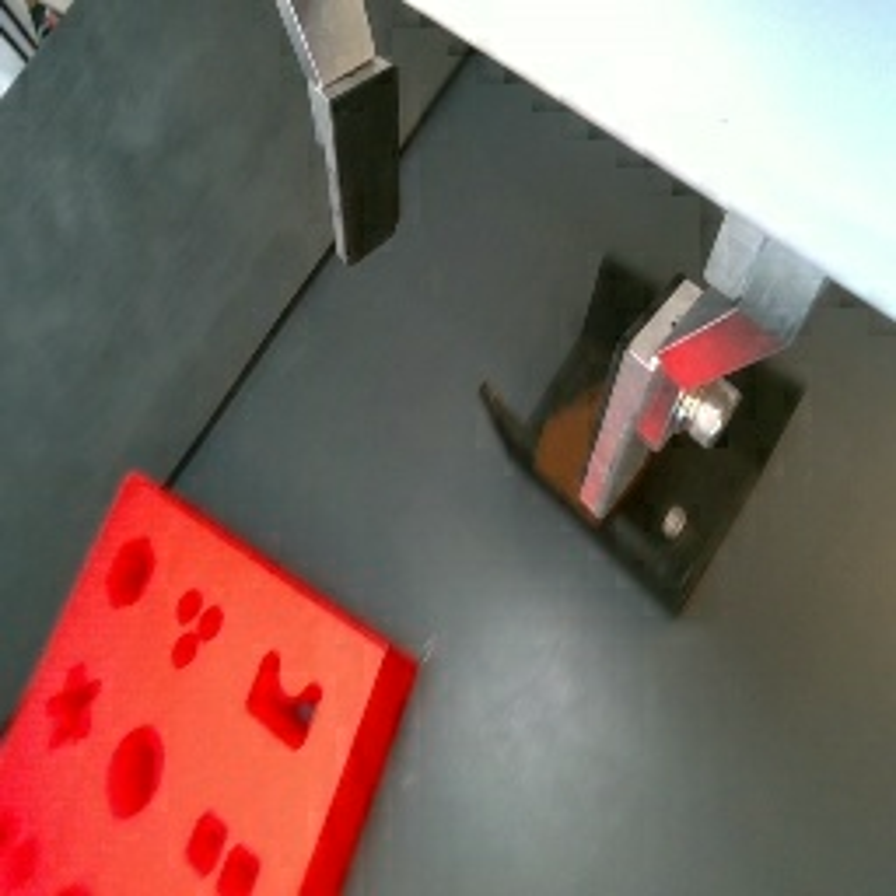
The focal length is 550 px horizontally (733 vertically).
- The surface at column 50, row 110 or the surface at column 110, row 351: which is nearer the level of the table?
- The surface at column 110, row 351
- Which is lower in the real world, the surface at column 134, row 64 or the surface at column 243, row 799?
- The surface at column 243, row 799
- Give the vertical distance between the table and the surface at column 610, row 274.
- Approximately 0.033 m
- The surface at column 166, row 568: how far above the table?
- Approximately 0.049 m
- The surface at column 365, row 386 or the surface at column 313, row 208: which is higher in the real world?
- The surface at column 313, row 208
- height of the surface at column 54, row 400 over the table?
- Approximately 0.073 m
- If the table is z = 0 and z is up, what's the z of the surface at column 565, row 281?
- Approximately 0.000 m
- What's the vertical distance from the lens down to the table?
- Approximately 0.322 m
